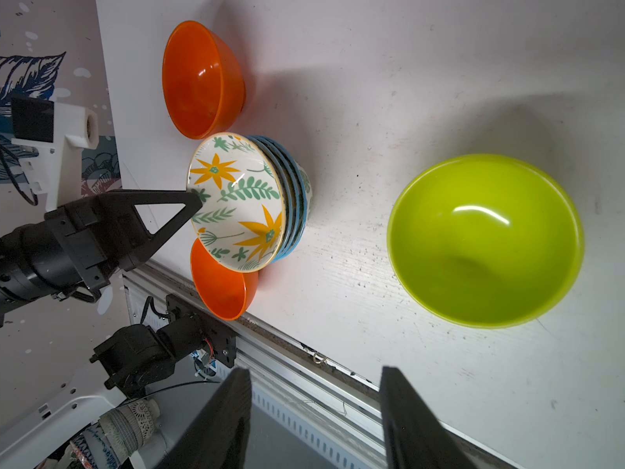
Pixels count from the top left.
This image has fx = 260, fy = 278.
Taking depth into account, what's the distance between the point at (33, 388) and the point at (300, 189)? 75 cm.
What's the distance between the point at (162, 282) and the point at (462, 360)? 54 cm.
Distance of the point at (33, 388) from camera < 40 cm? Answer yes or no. No.
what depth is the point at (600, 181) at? 17 cm.
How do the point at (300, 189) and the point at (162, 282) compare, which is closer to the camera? The point at (300, 189).
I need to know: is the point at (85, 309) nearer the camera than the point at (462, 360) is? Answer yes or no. No.
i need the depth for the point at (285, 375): 39 cm.
